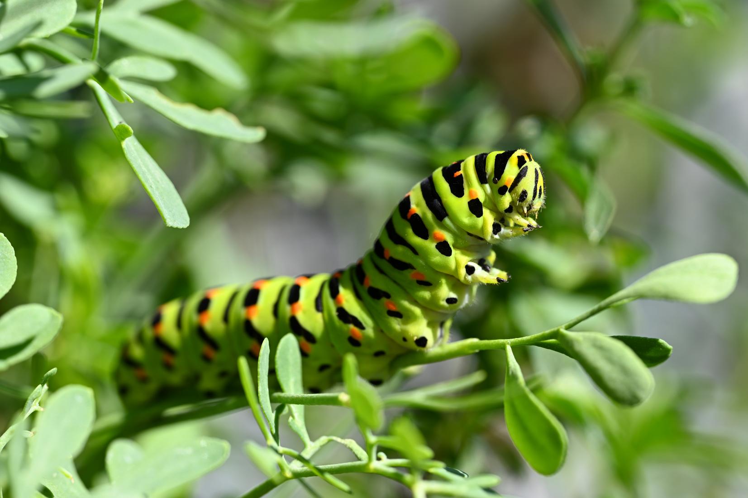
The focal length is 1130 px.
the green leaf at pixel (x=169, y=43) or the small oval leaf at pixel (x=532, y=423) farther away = green leaf
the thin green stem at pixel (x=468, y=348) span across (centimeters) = 0.1
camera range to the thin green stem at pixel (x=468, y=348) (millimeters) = 90
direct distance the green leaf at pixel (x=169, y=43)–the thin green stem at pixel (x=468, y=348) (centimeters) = 3.9
